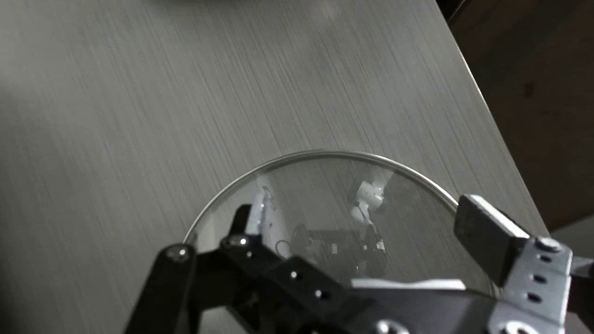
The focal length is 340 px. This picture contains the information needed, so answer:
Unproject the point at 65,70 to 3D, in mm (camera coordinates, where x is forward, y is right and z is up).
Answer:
(296, -202, 85)

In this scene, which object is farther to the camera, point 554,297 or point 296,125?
point 296,125

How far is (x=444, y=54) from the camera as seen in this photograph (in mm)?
265

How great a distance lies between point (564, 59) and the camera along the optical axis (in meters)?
1.150

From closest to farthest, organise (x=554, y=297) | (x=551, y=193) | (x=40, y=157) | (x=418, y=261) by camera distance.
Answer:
(x=554, y=297), (x=418, y=261), (x=40, y=157), (x=551, y=193)

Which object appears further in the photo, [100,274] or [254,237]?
[100,274]

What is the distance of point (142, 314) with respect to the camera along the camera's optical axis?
8.5 cm

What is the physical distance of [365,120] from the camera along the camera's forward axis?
0.269m

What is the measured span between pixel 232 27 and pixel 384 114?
0.144 m

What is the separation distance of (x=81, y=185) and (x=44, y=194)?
0.034 m

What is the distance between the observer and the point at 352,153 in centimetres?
26.8

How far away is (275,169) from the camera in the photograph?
275 mm

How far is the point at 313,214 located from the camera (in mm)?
270

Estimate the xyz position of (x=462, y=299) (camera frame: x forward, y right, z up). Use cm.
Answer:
(9.2, 4.5, -3.6)

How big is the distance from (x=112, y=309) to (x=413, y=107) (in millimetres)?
296

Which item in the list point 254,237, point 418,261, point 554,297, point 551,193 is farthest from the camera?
point 551,193

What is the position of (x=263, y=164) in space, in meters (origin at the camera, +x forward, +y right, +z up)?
(0.274, -0.027, 0.003)

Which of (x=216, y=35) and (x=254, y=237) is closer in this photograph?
(x=254, y=237)

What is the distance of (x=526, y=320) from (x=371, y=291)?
3.6 centimetres

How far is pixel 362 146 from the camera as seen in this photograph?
0.269 metres

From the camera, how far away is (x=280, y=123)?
0.276 metres

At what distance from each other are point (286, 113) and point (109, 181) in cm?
16.0

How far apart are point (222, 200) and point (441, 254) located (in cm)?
17.6
